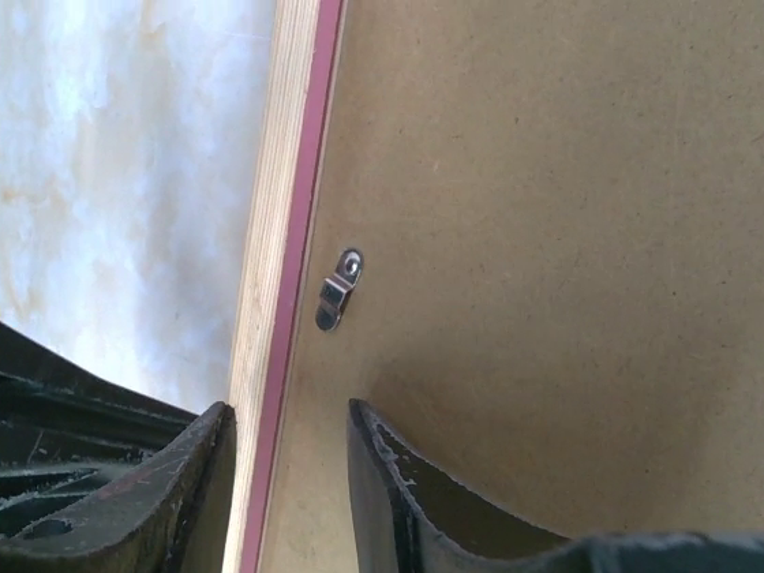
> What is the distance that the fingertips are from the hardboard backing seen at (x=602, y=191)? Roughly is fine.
~8 centimeters
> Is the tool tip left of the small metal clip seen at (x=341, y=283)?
Yes
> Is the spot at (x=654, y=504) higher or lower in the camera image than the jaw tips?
Lower
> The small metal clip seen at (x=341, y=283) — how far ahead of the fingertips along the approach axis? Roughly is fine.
~3 centimeters
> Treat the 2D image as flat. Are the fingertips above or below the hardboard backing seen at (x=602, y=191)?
Below
